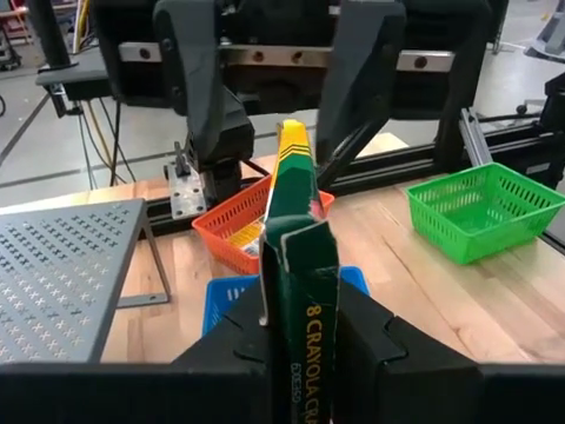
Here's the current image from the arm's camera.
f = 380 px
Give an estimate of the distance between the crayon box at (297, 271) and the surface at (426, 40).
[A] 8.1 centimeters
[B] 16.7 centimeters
B
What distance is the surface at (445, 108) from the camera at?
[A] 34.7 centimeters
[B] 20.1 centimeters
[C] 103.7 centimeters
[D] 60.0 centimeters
B
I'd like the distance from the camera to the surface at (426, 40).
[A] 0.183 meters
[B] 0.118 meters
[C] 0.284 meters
A
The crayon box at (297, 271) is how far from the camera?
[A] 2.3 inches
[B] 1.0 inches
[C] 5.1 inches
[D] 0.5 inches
A
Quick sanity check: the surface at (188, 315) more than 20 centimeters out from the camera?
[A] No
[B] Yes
B
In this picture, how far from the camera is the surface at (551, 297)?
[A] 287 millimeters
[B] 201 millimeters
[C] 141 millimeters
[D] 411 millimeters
D
